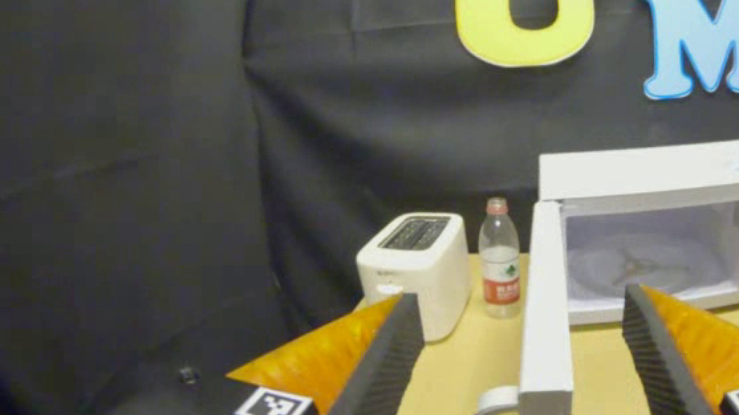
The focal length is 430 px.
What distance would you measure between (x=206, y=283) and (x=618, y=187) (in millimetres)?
825

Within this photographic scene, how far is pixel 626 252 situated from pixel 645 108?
1.232ft

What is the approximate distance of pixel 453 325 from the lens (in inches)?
25.54

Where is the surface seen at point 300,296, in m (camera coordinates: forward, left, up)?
(1.125, 0.198, -0.273)

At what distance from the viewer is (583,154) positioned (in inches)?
26.77

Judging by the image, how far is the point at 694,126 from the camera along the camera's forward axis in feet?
2.338

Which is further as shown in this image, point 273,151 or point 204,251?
point 273,151

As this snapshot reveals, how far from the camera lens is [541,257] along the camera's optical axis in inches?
14.36

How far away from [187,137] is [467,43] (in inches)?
25.20

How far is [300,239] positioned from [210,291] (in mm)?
294

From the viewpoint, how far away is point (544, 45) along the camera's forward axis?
0.756 m

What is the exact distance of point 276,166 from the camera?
1.016 m

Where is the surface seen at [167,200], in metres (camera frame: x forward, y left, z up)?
(0.804, 0.419, -0.011)

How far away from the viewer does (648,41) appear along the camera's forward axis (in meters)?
0.694

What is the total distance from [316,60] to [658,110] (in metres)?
0.785

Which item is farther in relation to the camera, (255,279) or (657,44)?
(255,279)

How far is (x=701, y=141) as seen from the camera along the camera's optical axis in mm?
717

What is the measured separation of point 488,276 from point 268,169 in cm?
61.2

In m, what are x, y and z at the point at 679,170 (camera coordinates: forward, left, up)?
(0.500, -0.449, 0.043)

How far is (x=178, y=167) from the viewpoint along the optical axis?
82.2 cm
